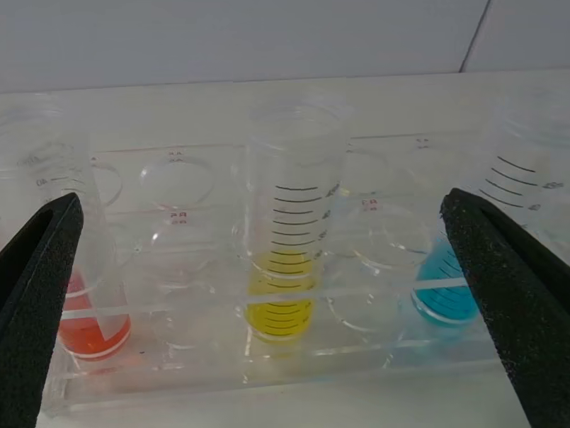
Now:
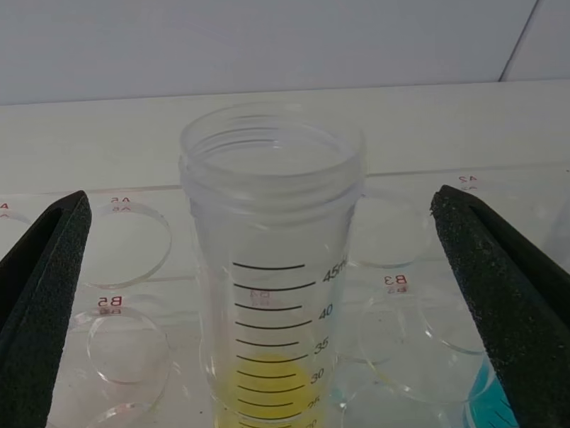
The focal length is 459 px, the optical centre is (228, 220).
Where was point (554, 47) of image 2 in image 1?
[502, 43]
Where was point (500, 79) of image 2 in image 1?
[461, 69]
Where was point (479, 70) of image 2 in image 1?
[442, 62]
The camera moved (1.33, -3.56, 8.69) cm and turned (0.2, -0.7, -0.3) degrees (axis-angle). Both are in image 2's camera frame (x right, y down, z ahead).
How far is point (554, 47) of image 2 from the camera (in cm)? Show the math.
Same point in image 1: (502, 43)
Lens distortion: small
Without the rotation = (502, 43) rotated by (-0.2, 0.7, 0.3) degrees = (510, 45)
Shift in x = 510 − 554 = -44 px
Pixels from centre = 510 − 228 = 282 px
Depth = (focal length × move right − pixels from centre × move ahead) ÷ shift = (459 × 1.33 − 282 × 8.69) ÷ (-44) = (610.47 − 2450.58) ÷ (-44) = -1840.11 ÷ (-44) = 41.8 cm
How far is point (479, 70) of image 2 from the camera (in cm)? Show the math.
Same point in image 1: (442, 62)
Lens distortion: small
Without the rotation = (442, 62) rotated by (-0.2, 0.7, 0.3) degrees = (449, 64)
Shift in x = 449 − 479 = -30 px
Pixels from centre = 449 − 228 = 221 px
Depth = (focal length × move right − pixels from centre × move ahead) ÷ shift = (459 × 1.33 − 221 × 8.69) ÷ (-30) = (610.47 − 1920.49) ÷ (-30) = -1310.02 ÷ (-30) = 43.7 cm
